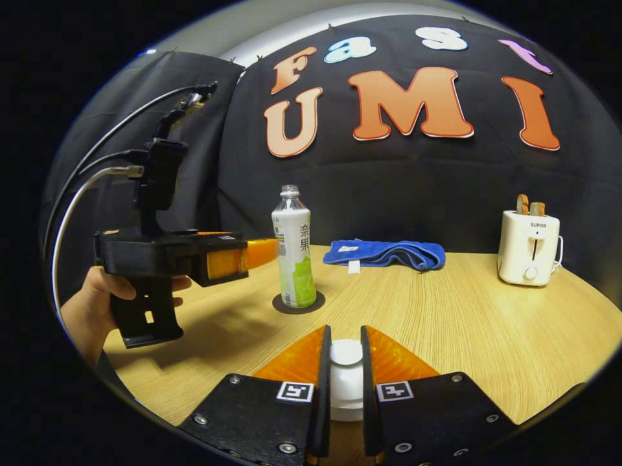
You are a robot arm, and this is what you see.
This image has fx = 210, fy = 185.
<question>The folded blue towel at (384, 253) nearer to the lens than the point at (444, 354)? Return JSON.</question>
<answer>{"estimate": false}</answer>
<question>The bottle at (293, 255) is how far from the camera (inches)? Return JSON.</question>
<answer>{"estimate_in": 11.4}</answer>
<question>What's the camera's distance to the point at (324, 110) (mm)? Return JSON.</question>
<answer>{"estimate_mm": 602}</answer>
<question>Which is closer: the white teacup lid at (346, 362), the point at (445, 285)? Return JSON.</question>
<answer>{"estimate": "white teacup lid at (346, 362)"}</answer>
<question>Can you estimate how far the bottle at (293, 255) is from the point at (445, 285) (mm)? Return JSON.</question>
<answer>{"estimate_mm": 292}</answer>
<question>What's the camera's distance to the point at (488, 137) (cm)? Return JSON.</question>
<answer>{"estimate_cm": 33.1}</answer>
